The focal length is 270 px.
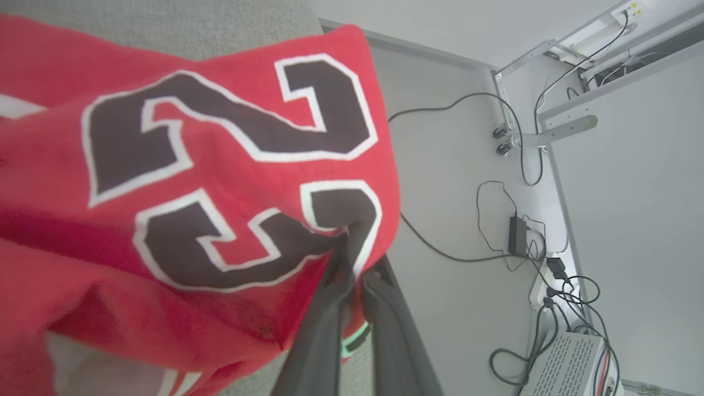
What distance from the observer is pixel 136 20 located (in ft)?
0.613

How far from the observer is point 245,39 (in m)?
0.234

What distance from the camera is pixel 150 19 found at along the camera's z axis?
0.634 ft

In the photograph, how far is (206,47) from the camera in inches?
8.31

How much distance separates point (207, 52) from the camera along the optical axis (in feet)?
0.686

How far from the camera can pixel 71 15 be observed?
0.539ft
